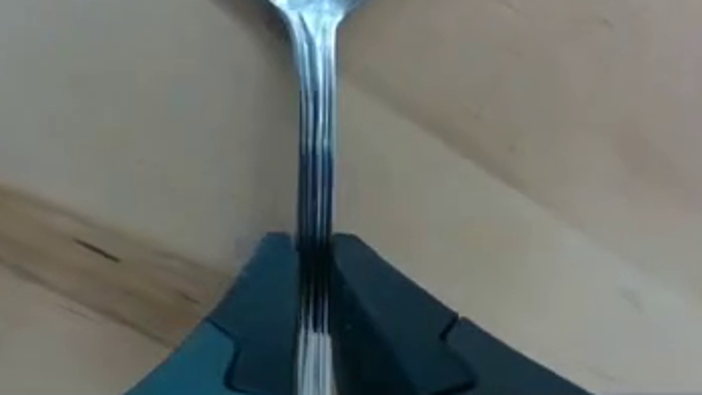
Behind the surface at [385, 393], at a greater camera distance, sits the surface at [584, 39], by 36 millimetres.
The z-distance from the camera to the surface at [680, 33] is 116 millimetres.
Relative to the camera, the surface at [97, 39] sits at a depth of 92 millimetres.
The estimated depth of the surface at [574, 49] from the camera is 112 millimetres.
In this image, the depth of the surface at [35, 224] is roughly 96 millimetres.
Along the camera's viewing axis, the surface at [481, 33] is 107 millimetres out.
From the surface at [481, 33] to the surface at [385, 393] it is 60 millimetres.
